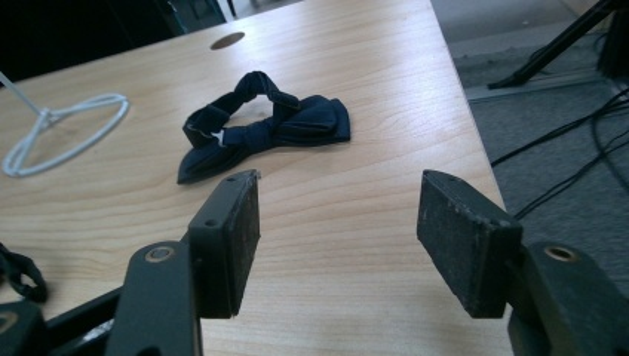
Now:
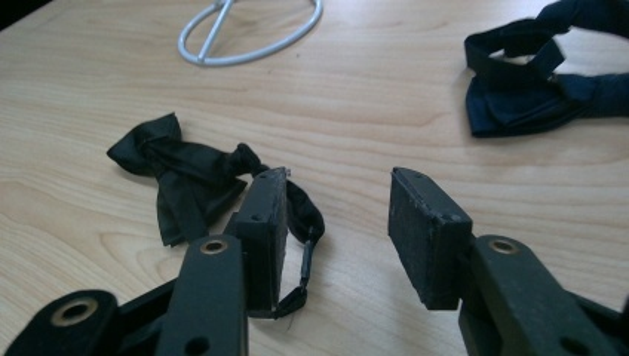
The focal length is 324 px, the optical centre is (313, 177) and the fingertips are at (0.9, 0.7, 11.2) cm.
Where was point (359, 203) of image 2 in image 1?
[92, 257]
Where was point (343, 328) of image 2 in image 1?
out of view
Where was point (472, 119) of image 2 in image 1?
[180, 173]
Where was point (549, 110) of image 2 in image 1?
[214, 155]
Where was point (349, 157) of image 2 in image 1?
[99, 224]
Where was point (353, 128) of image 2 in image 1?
[111, 200]
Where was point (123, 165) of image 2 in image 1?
out of view
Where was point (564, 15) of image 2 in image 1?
[244, 88]
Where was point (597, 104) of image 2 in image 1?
[248, 144]
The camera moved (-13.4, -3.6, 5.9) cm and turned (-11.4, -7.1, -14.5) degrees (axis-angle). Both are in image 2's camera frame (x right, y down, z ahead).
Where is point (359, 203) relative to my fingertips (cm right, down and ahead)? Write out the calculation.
Match in image 1: (92, 257)
Lens distortion: small
Without the rotation = (92, 257) rotated by (11.4, 7.1, 14.5) degrees = (145, 141)
Parallax in x = 145 - 359 = -214 px
Pixels from centre = 145 - 313 = -168 px
Depth = (focal length * move right - pixels from centre * move ahead) / parallax = (324 * (-13.4) - (-168) * 5.9) / (-214) = (-4341.6 - (-991.2)) / (-214) = -3350.4 / (-214) = 15.7 cm
Right of the camera = (x - centre x) * depth / focal length = (359 - 313) * 15.7 / 324 = 2.2 cm
Down from the camera = (y - centre y) * depth / focal length = (203 - 177) * 15.7 / 324 = 1.3 cm
Offset = (right, down, depth) - fingertips = (2.2, 1.3, 15.7) - (0.9, 0.7, 11.2) = (1.3, 0.6, 4.5) cm
Between the fingers? no
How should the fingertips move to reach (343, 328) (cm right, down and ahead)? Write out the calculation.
Match in image 1: out of view, so can't triangulate
Estimated depth ~ 12.0 cm
Right of the camera = (x - centre x) * depth / focal length = (343 - 313) * 12.0 / 324 = 1.1 cm
Down from the camera = (y - centre y) * depth / focal length = (328 - 177) * 12.0 / 324 = 5.6 cm
Offset = (right, down, depth) - fingertips = (1.1, 5.6, 12.0) - (0.9, 0.7, 11.2) = (0.2, 4.9, 0.8) cm
Between the fingers? no
